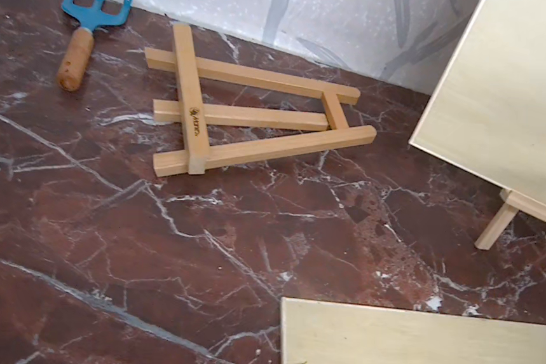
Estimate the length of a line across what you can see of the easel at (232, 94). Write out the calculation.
Physical span ≈ 25.6 cm
Edges: (153, 101), (350, 86)
Span in the image = √((350 − 153)² + (101 − 86)²) = 198 px
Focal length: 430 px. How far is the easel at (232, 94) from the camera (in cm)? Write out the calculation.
Distance from the camera = focal length × physical span / span in the image = 430 × 25.6 / 198 = 55.6 cm
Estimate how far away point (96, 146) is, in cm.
43.6
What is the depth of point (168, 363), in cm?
34.9
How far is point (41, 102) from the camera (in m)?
0.44
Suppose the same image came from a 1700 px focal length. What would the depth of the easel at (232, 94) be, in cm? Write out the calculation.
Distance from the camera = focal length × physical span / span in the image = 1700 × 25.6 / 198 = 219.8 cm
